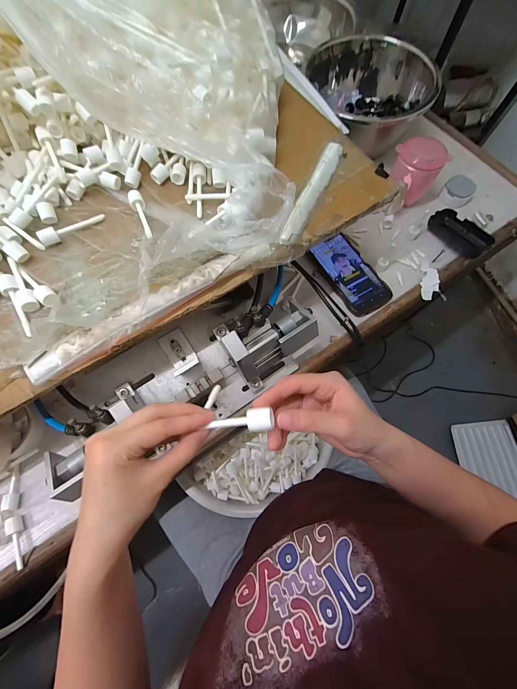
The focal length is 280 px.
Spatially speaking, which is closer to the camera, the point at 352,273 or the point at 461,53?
the point at 352,273

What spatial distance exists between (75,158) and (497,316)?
1634 millimetres

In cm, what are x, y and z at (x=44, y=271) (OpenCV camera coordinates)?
(-26.8, -9.2, 35.3)

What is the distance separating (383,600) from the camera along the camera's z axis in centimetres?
20.0

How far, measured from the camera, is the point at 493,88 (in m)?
1.040

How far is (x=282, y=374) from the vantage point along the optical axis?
431 mm

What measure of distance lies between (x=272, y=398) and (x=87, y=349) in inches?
8.22

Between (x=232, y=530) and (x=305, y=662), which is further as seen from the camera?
(x=232, y=530)

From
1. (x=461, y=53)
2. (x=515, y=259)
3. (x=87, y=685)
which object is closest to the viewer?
(x=87, y=685)

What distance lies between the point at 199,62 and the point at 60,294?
311 mm

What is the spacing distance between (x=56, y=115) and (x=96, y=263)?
20.1 centimetres

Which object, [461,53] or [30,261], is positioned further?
[461,53]

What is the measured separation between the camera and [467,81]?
99.9 centimetres

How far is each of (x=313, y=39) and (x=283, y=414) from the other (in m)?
0.948

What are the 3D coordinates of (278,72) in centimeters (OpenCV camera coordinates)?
(2.8, -37.6, 38.9)

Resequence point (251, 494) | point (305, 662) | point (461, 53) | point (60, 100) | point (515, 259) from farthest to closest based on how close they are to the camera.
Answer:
point (515, 259), point (461, 53), point (251, 494), point (60, 100), point (305, 662)

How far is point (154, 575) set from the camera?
970 mm

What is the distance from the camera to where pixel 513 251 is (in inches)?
45.79

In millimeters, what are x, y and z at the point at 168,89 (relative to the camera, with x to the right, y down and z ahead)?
(-98, -278, 307)

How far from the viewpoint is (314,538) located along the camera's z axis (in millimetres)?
258

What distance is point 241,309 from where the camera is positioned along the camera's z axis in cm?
43.3

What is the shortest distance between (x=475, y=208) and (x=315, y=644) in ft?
2.358

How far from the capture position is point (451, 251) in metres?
0.525
